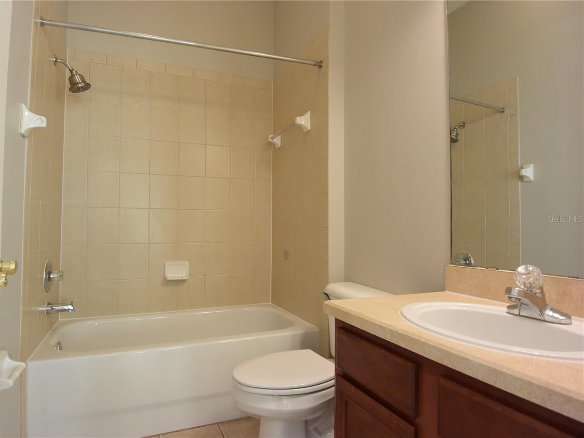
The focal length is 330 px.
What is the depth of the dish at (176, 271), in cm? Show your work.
Edge pixels: (164, 271), (189, 271)
True span ≈ 17.8 cm
Span in pixels = 189 − 164 = 25 px
Depth = focal length × true span / span in pixels = 330 × 17.8 / 25 = 235.0 cm
